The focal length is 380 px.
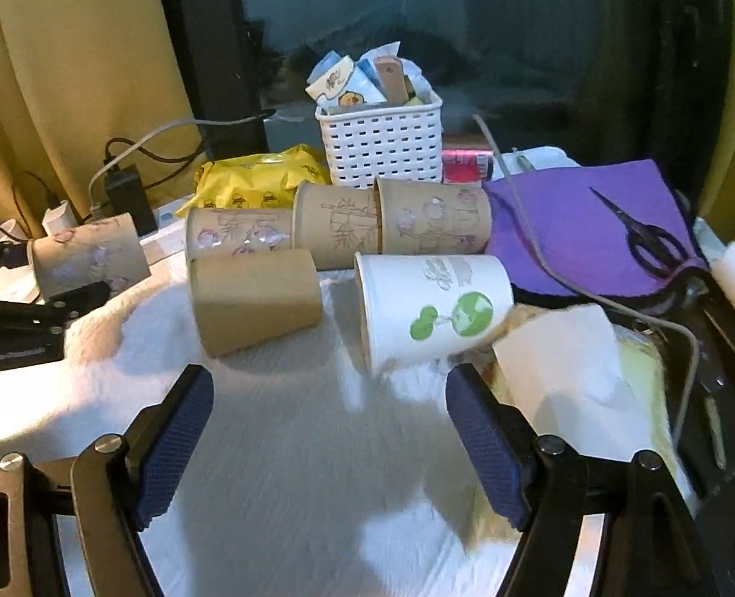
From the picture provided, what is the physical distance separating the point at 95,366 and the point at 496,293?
0.960 ft

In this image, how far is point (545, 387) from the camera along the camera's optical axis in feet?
0.46

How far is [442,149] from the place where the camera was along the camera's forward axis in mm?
319

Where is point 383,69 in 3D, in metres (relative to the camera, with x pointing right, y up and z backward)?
(0.016, 0.183, -0.261)

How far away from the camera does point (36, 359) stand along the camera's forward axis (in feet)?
0.47

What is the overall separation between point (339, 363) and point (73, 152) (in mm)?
340

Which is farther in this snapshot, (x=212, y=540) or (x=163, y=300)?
(x=163, y=300)

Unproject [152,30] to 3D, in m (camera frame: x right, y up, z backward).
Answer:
(-0.189, 0.239, -0.231)

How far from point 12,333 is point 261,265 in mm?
161

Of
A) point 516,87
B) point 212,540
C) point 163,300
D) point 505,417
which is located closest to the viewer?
point 505,417

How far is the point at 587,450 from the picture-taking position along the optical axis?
107 millimetres

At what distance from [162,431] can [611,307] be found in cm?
25.1

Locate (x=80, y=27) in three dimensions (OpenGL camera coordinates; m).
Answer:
(-0.254, 0.240, -0.192)

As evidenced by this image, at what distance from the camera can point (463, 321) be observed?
0.19m

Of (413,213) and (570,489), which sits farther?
(413,213)

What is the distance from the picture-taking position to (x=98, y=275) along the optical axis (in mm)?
211

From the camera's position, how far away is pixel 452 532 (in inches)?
6.00

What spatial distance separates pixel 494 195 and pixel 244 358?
9.00 inches

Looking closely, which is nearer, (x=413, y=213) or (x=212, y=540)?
(x=212, y=540)

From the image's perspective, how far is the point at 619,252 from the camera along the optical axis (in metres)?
0.24

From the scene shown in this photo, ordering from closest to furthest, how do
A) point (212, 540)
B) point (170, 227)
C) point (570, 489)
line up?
1. point (570, 489)
2. point (212, 540)
3. point (170, 227)

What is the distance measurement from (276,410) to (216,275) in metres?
0.09

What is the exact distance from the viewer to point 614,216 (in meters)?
0.26
